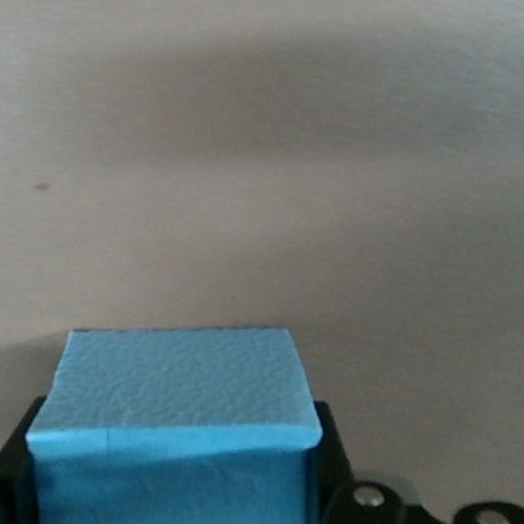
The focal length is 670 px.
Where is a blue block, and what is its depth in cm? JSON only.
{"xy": [173, 436], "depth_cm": 13.0}
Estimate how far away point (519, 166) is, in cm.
17.4
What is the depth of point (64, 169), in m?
0.165
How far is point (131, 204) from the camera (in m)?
0.167
